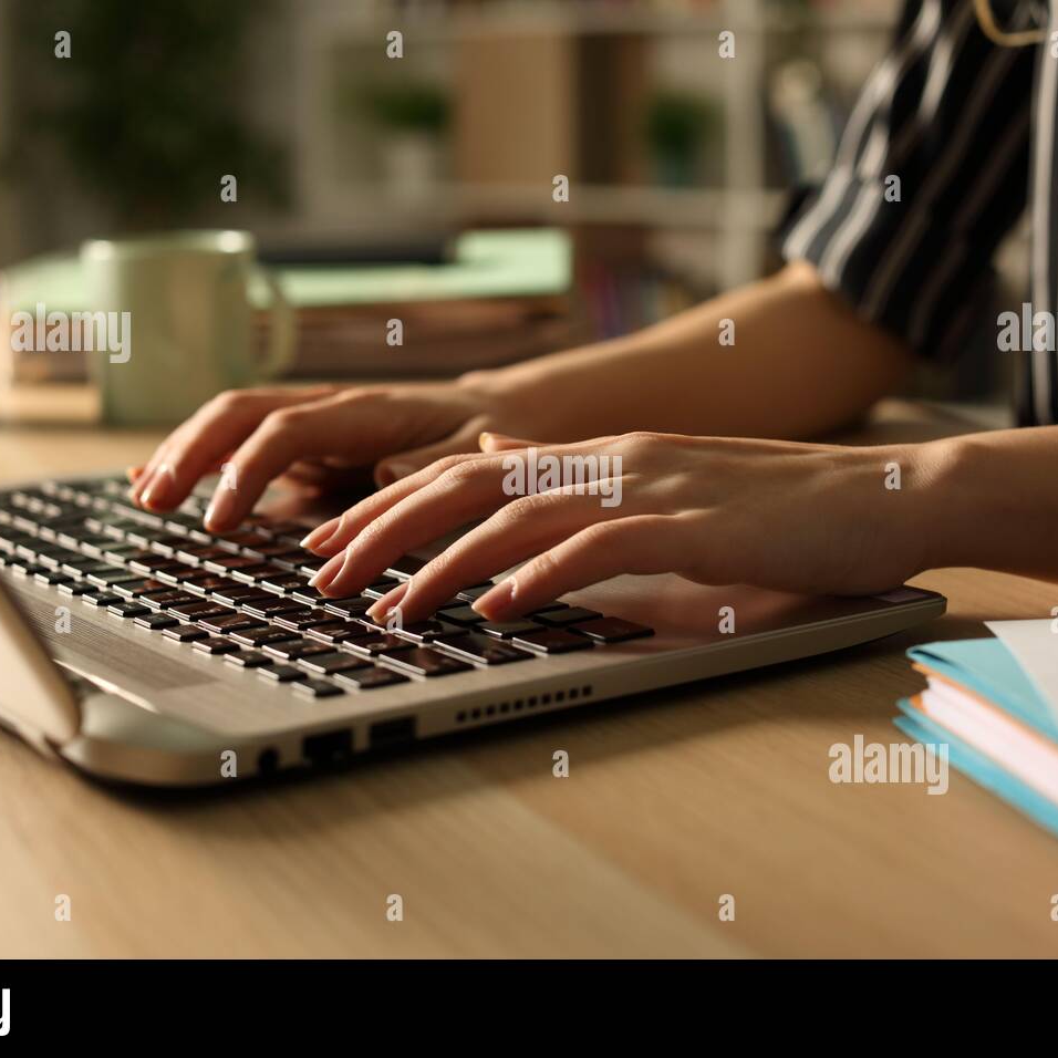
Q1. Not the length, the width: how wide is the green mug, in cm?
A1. About 10 cm.

